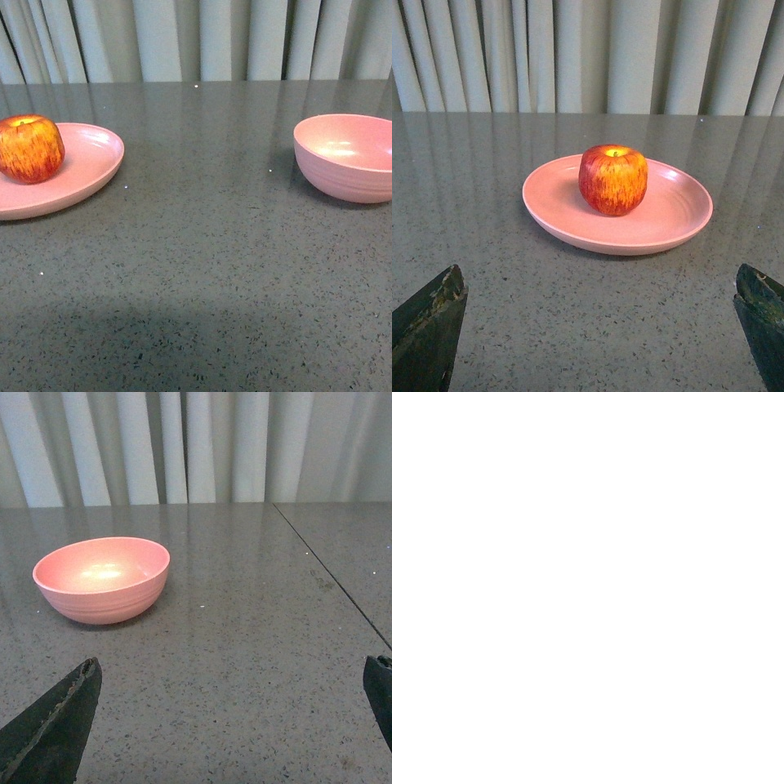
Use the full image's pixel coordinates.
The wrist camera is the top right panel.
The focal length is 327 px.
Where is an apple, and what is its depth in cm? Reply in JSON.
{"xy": [612, 179], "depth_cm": 30.8}
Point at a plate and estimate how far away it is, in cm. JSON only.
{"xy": [675, 216], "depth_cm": 33.8}
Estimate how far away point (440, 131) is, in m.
0.59
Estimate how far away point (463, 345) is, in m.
0.21
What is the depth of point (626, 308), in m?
0.24
